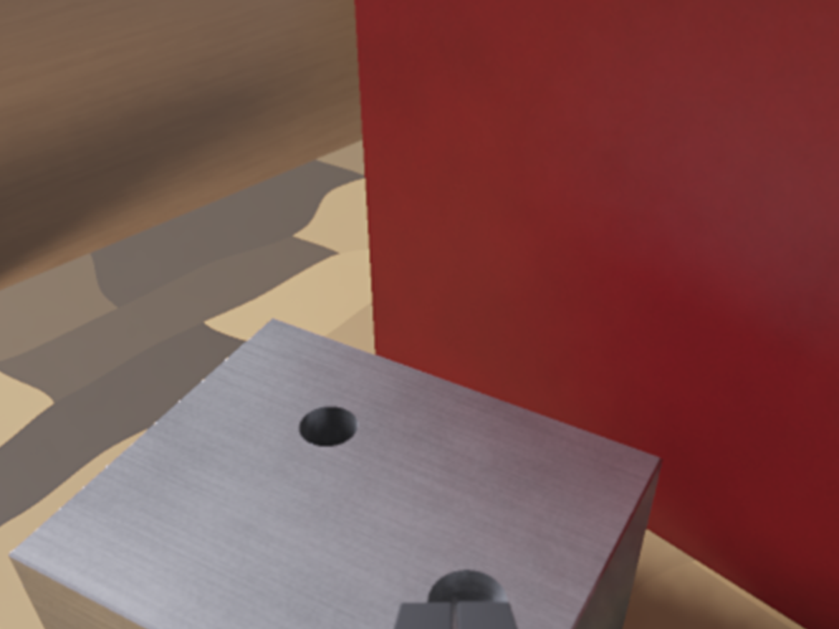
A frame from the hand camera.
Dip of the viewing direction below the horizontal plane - 37°
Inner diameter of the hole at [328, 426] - 11mm
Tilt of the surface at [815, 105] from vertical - 0°
